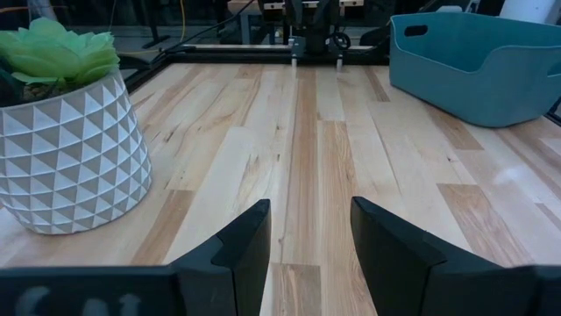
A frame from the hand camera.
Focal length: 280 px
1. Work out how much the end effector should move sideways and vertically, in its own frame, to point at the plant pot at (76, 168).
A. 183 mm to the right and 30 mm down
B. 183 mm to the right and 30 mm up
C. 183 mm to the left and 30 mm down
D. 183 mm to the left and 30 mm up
C.
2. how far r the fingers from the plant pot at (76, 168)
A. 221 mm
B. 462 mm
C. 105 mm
A.
